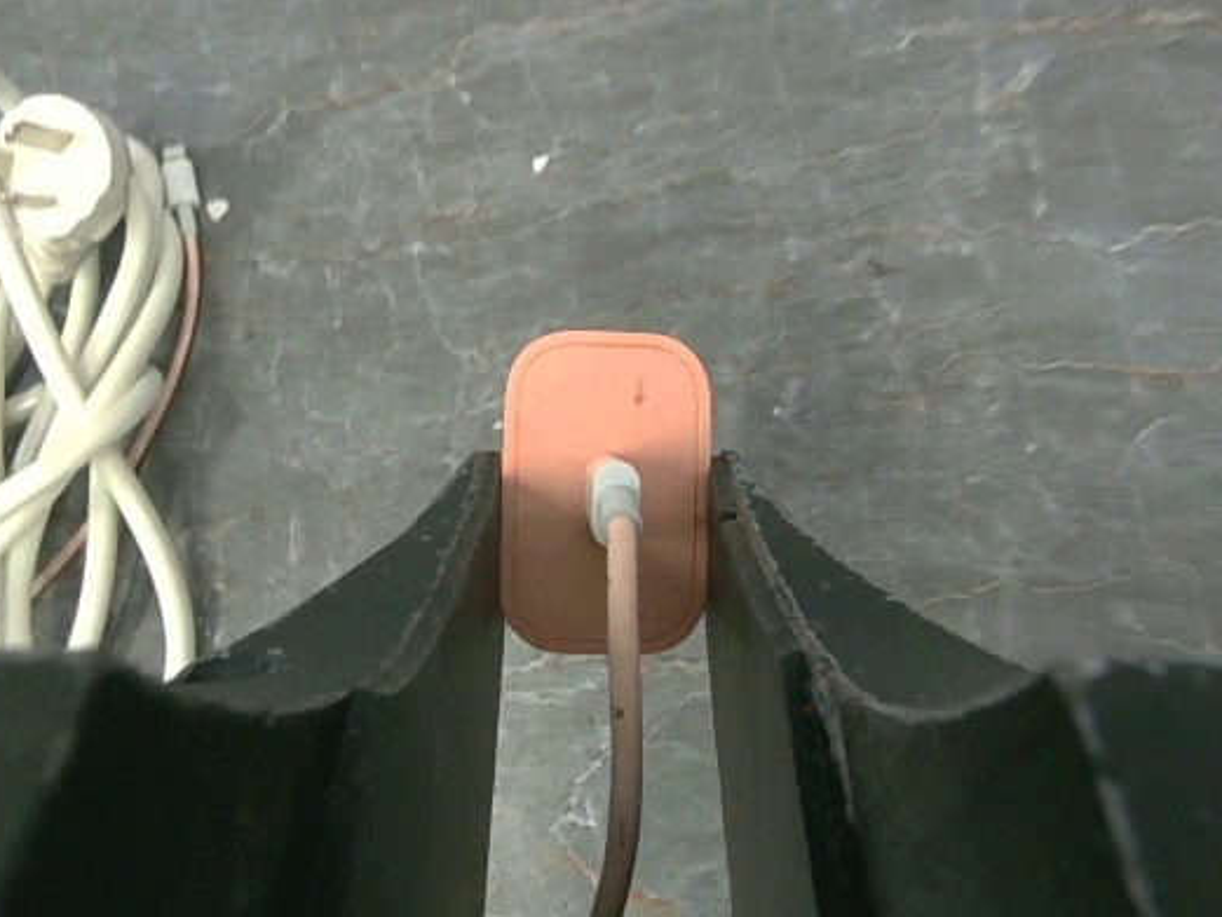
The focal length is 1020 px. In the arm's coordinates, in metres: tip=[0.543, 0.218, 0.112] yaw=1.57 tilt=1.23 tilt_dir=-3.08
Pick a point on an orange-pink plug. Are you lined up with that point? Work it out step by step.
Orange-pink plug: pixel (578, 406)
Where the gripper would land if lowered straight down: (608, 471)
Offset right in the image: about -0.001 m
Offset up in the image: about 0.005 m
Image right, in the arm's axes = (cos(yaw), sin(yaw)) = (cos(1.57), sin(1.57)) = (0.001, 1.000)
Image up, in the arm's axes = (-sin(yaw), cos(yaw)) = (-1.000, 0.001)
Move = offset right * image right + offset up * image up = -0.001 * (0.001, 1.000) + 0.005 * (-1.000, 0.001) = (-0.005, -0.001) m
Goal = tip + move = (0.543, 0.218) + (-0.005, -0.001) = (0.538, 0.217) m
Distance to move = sqrt((-0.005)^2 + (-0.001)^2) = 0.005 m
Lined up (within 0.02 m)? 0.005 < 0.02, so yes
